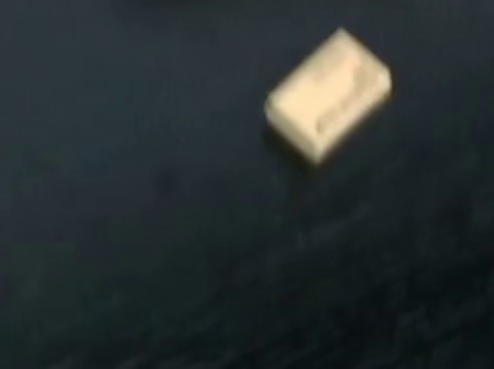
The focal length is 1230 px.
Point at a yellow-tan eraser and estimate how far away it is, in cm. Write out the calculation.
Location: (341, 84)
Edges: (284, 138), (373, 53)
Span in pixels = sqrt((373 - 284)^2 + (138 - 53)^2) = 123 px
True span: about 4.0 cm
Depth = focal length * true span / span in pixels = 1230 * 4.0 / 123 = 40.0 cm
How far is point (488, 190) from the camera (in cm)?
39.0
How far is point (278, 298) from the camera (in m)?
0.382
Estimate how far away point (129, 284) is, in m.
0.384
